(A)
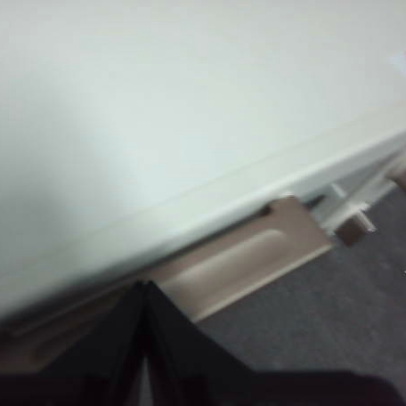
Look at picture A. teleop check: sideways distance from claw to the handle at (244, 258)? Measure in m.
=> To be in line with the handle at (244, 258), the fingertips should slide 0.036 m right.
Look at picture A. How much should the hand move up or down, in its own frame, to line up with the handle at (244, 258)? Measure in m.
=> Aligning the fingers with the handle at (244, 258), as seen in the wrist camera, takes a vertical move of 0.004 m up.
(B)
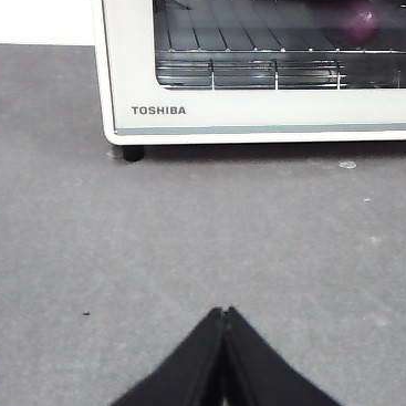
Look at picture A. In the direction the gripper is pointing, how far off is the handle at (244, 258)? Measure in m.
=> Measured along the approach axis, the fingertips are short of the handle at (244, 258) by 0.028 m.
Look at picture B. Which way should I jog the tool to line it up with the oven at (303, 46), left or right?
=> For alignment with the oven at (303, 46), the direction of travel is right.
